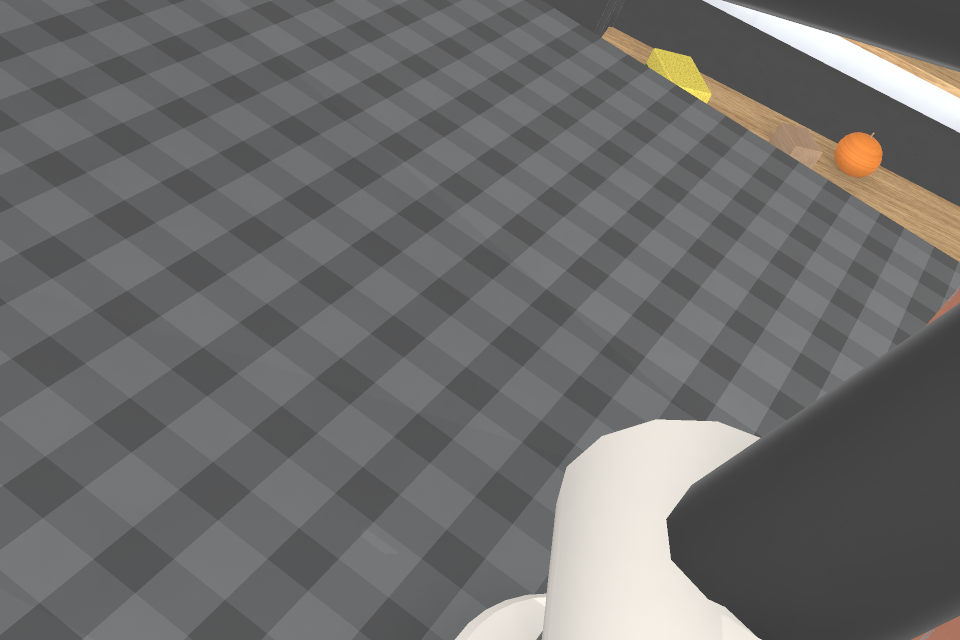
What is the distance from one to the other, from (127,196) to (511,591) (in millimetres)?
302

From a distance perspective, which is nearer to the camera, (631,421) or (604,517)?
(604,517)

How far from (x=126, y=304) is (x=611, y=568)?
309 mm

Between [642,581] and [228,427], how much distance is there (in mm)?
248

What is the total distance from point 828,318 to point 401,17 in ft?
1.302

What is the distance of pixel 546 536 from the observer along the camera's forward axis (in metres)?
0.547

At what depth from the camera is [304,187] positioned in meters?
0.677

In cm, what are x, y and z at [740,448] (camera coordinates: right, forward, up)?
(9.1, 39.1, -4.5)

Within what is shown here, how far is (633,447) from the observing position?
0.395 metres

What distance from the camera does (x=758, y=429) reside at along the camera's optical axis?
0.665 m

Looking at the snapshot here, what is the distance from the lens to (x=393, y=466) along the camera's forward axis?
54.5 cm

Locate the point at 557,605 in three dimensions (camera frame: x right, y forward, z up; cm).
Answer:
(2.6, 37.0, -9.4)

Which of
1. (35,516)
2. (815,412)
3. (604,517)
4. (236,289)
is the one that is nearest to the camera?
(815,412)

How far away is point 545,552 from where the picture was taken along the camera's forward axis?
1.771 ft

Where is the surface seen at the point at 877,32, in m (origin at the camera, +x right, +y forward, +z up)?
(0.084, 0.238, 0.061)

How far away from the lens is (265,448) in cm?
52.5

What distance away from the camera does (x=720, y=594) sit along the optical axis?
1.100 feet

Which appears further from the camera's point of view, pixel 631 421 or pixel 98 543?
pixel 631 421

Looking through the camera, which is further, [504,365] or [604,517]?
[504,365]

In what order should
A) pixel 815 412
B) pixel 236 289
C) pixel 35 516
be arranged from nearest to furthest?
pixel 815 412
pixel 35 516
pixel 236 289

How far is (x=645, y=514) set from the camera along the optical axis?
368 mm

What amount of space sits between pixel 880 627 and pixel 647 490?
0.286 feet

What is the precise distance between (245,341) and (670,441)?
260 mm
